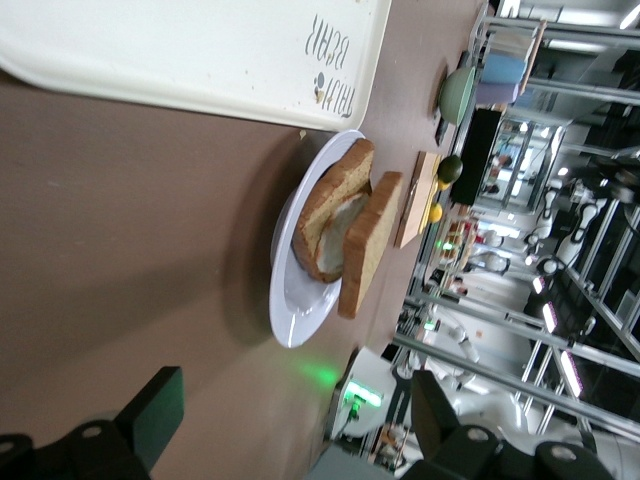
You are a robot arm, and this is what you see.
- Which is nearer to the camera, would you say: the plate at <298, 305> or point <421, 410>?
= point <421, 410>
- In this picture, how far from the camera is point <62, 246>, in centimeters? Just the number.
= 16.6
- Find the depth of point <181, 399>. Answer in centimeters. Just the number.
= 15.1
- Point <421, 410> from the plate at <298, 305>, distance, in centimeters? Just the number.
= 25.8
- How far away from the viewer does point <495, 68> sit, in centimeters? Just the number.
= 110.2
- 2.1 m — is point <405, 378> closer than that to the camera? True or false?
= true
